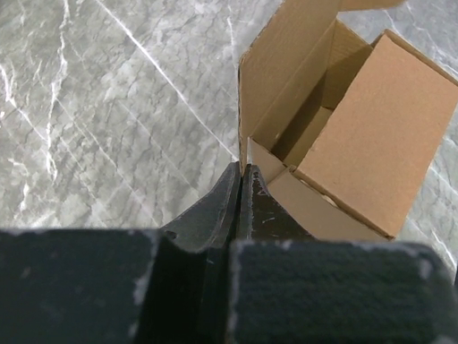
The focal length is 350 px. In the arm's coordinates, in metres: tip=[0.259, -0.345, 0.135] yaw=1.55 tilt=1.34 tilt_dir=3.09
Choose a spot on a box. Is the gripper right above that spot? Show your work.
Box: at (344, 116)
Where the gripper would land: (228, 226)
Offset right in the picture ≈ 0.054 m
Offset up in the picture ≈ 0.040 m
Picture right, in the arm's axes = (cos(yaw), sin(yaw)) = (cos(1.55), sin(1.55)) = (0.021, 1.000)
Picture up, in the arm's axes = (-sin(yaw), cos(yaw)) = (-1.000, 0.021)
Move = offset right · picture right + offset up · picture up = 0.054 · (0.021, 1.000) + 0.040 · (-1.000, 0.021) = (-0.039, 0.055) m
New position = tip + move = (0.259, -0.345) + (-0.039, 0.055) = (0.220, -0.290) m
Length of the move = √((-0.039)² + 0.055²) = 0.067 m
Lined up (within 0.02 m)? 0.067 ≥ 0.02, so no
